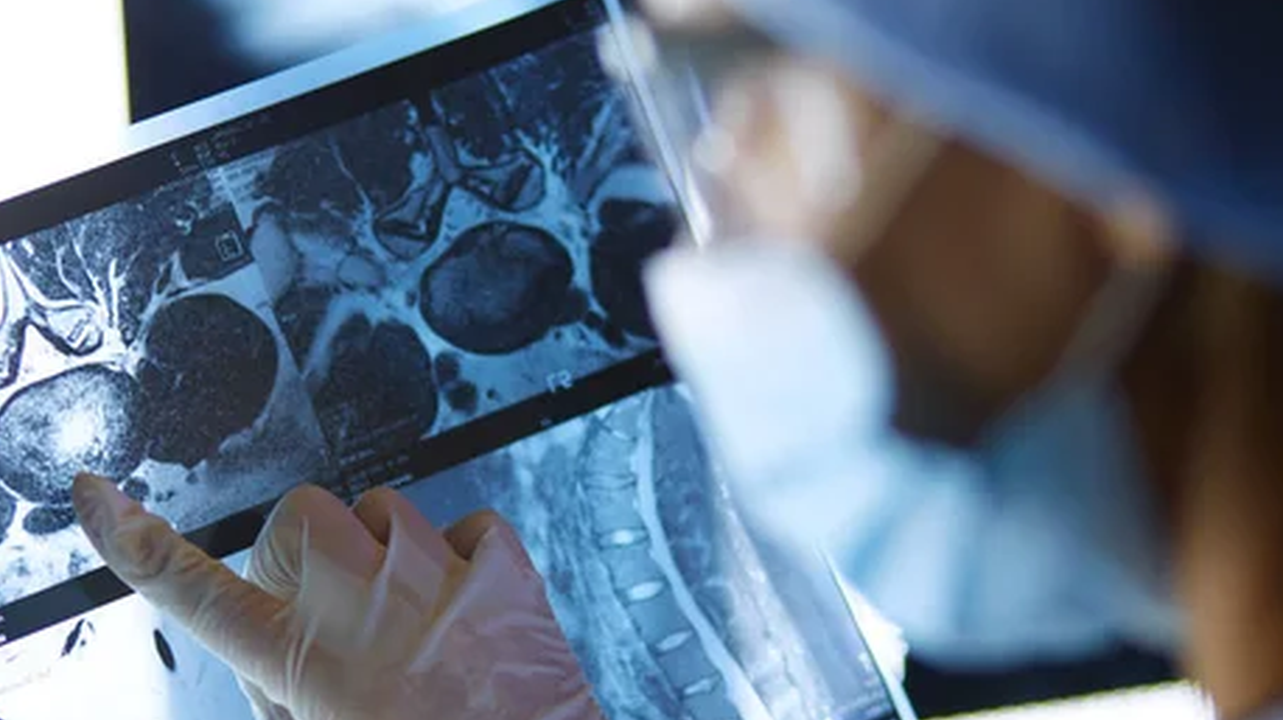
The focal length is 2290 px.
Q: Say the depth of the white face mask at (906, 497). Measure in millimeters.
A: 627 mm
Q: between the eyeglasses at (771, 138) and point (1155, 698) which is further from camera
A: point (1155, 698)
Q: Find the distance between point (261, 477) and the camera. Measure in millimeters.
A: 743 mm
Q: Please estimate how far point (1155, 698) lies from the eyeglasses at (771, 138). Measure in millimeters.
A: 319 mm
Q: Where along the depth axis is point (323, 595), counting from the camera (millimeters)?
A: 705 mm
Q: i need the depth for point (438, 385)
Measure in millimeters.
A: 753 mm
